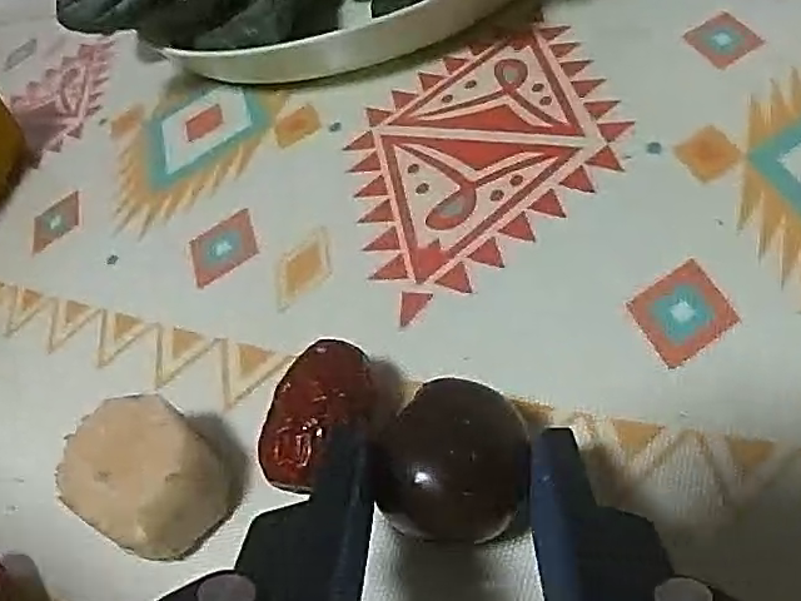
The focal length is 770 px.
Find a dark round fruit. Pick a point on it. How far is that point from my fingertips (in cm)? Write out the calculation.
Where the fingertips would meet: at (448, 460), depth ≈ 12.9 cm
Dark round fruit: at (457, 448), depth ≈ 11.7 cm
Forward = object depth − fingertip depth = 11.7 − 12.9 = -1.2 cm
Right of the fingertips ≈ 0.1 cm
Down from the fingertips ≈ -0.5 cm
Total distance = √(forward² + right² + down²) = √((-1.2)² + 0.1² + (-0.5)²) = 1.3 cm
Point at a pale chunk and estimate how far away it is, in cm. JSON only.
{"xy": [138, 471], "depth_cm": 13.2}
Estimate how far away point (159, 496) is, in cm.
13.0
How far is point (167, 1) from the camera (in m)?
0.210
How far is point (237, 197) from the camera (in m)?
0.204
